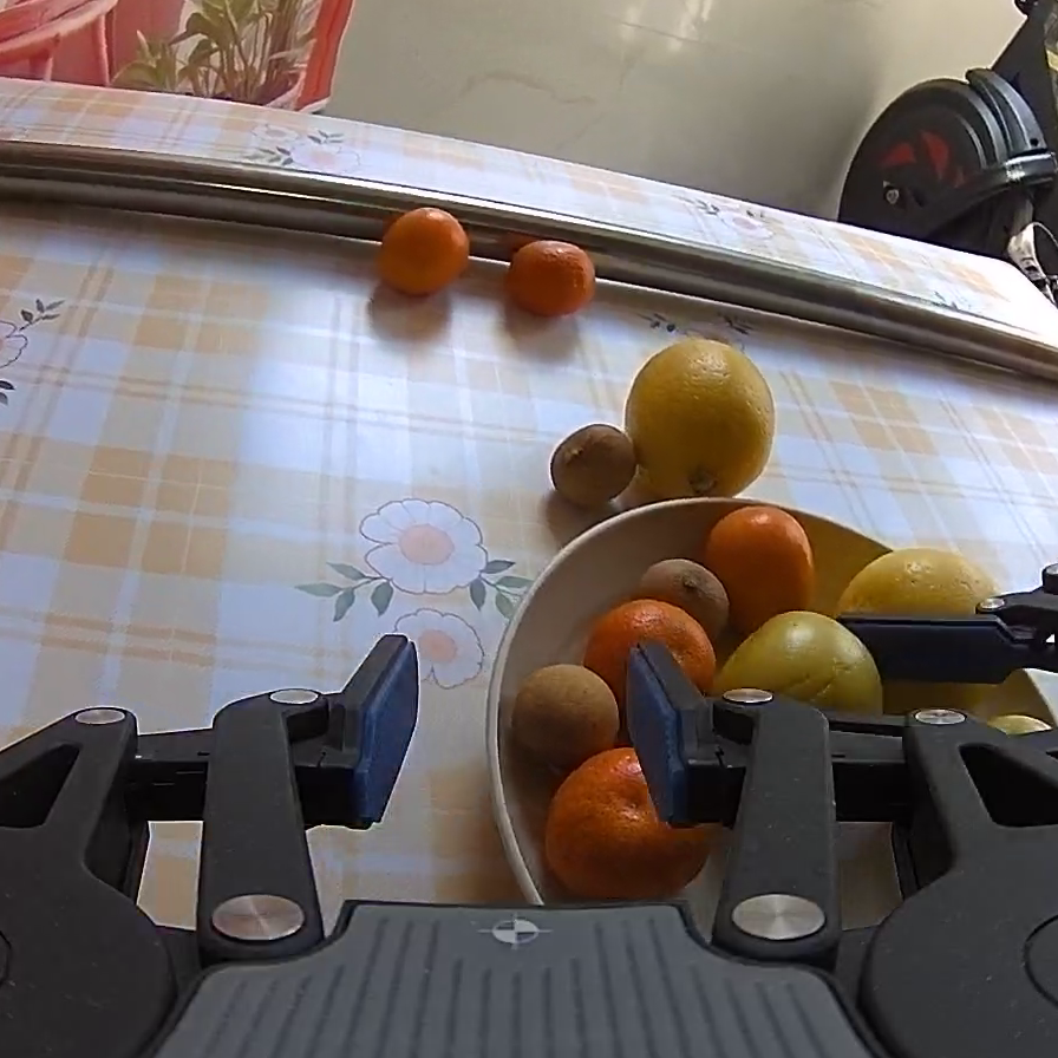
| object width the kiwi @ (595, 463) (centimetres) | 2.9 |
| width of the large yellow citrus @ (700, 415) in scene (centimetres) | 5.1 |
